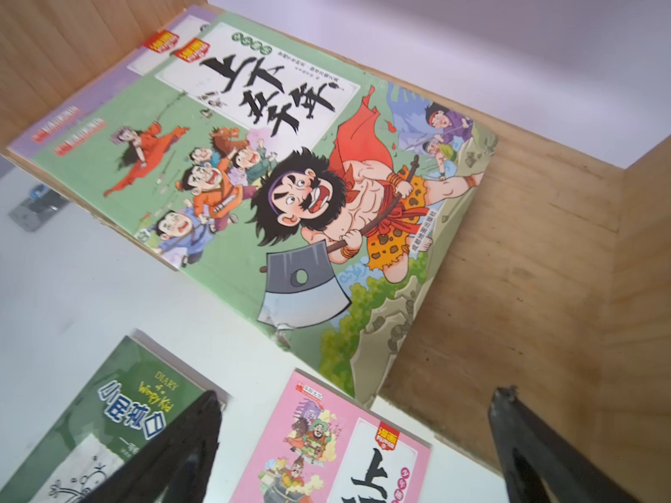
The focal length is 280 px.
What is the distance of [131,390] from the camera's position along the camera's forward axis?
33.1 centimetres

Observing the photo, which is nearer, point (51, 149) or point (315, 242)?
point (315, 242)

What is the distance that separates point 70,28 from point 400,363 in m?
0.289

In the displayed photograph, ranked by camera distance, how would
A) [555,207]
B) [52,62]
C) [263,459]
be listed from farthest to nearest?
1. [263,459]
2. [52,62]
3. [555,207]

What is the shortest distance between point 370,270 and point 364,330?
29 millimetres

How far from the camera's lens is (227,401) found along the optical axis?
0.329 meters

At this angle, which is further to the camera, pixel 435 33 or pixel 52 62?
pixel 435 33

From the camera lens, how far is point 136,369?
0.339 metres

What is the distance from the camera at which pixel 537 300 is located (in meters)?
0.150

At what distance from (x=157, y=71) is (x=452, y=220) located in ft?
0.758

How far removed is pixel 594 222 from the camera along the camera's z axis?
0.167 m

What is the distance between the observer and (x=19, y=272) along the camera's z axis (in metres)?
0.401

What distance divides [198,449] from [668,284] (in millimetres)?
195

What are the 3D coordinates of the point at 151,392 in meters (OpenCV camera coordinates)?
(-0.203, 0.146, 0.329)

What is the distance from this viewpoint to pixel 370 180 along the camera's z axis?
6.60 inches

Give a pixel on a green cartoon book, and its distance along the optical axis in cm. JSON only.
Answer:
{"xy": [262, 195], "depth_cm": 16.7}

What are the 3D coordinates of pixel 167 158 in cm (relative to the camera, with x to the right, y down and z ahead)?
(-10.3, -5.4, 18.0)

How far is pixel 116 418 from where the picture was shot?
0.321m
